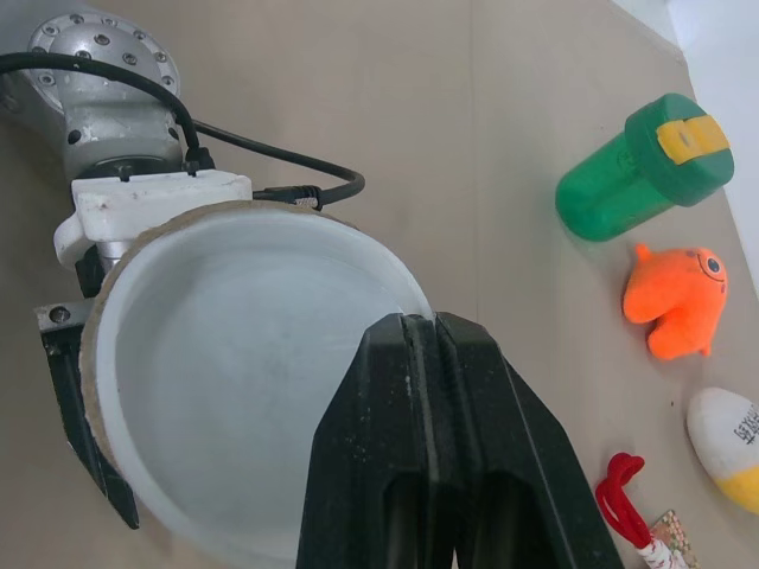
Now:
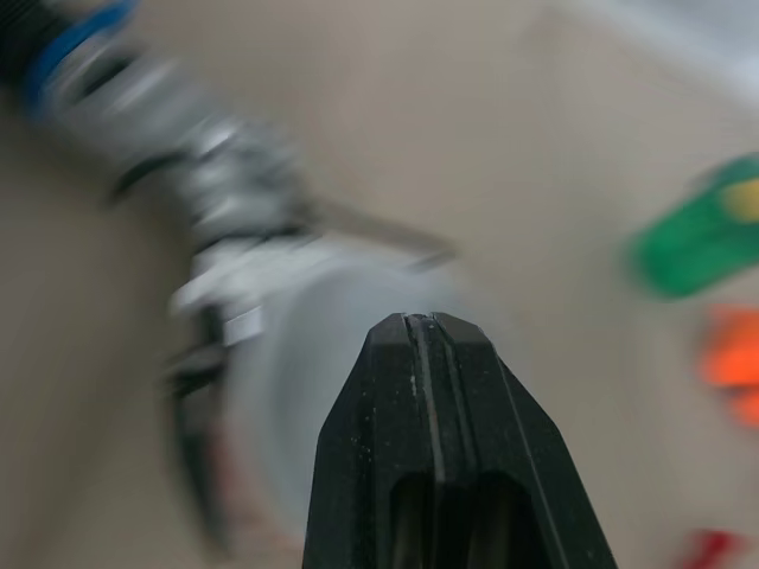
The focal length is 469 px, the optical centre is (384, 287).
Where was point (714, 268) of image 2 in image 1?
[632, 207]
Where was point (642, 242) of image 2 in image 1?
[566, 182]
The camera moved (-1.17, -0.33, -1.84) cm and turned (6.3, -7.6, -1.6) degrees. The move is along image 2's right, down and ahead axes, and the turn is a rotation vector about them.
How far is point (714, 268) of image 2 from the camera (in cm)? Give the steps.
Same point in image 1: (632, 207)
Lens distortion: small
With the camera's turn undone = (632, 207) rotated by (-6.3, 7.6, 1.6) degrees = (716, 263)
Parallax in y = 263 - 268 = -5 px, too small to triangulate
Depth ≈ 34.8 cm
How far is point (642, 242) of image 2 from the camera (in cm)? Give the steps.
Same point in image 1: (566, 182)
Lens distortion: small
With the camera's turn undone = (566, 182) rotated by (-6.3, 7.6, 1.6) degrees = (640, 236)
Parallax in y = 236 - 242 = -6 px, too small to triangulate
Depth ≈ 40.3 cm
